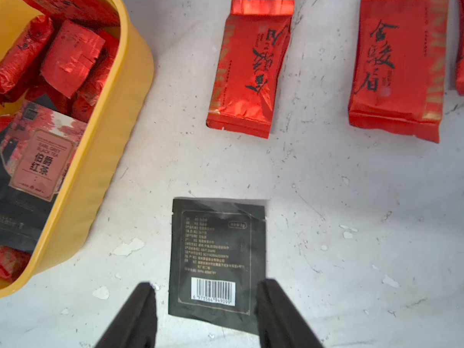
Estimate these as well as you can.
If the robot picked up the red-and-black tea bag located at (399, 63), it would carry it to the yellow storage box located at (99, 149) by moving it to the left in the frame.
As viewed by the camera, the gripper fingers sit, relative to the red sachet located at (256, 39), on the left.
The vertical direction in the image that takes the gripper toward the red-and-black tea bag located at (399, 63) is up.
